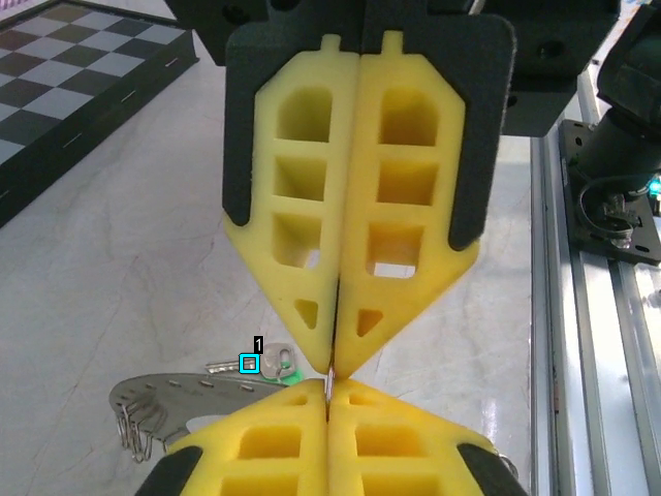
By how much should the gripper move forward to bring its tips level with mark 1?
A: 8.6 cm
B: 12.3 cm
B
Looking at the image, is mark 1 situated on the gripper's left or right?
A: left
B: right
A
